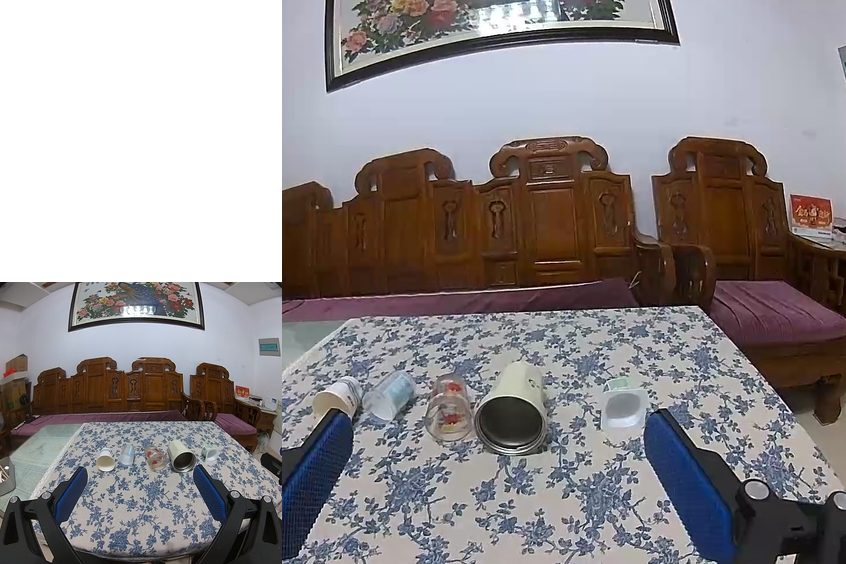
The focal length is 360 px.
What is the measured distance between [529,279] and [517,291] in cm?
10.8

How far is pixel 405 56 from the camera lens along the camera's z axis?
1415mm

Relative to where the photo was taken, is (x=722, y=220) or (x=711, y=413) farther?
(x=722, y=220)

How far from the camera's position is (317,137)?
4.951 ft

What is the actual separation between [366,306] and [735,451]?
4.814ft

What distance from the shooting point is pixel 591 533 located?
303 millimetres

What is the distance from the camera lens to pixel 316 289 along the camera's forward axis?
5.200ft

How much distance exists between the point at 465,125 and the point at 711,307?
1307 millimetres

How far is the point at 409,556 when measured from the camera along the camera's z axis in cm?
25.6

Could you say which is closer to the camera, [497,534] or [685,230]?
[497,534]

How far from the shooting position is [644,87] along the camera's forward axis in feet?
4.856

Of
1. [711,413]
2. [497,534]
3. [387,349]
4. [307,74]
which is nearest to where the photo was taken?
[497,534]

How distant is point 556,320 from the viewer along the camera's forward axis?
86.2 centimetres

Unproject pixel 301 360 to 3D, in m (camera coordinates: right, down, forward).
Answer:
(-0.611, 0.176, 0.659)

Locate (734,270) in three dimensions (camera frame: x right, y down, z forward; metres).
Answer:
(0.810, -0.069, 1.549)

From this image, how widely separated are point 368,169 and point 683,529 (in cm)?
185.9

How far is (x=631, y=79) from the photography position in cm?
147.2

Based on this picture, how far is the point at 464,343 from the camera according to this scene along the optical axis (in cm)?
75.9

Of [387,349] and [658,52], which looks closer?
[387,349]

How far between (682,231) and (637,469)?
1.329m

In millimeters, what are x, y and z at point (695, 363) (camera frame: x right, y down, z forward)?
(256, 149, 639)

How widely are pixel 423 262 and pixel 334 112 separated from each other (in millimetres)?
1009

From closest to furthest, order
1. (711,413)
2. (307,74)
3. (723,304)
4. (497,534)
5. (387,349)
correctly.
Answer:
(497,534) → (711,413) → (387,349) → (723,304) → (307,74)
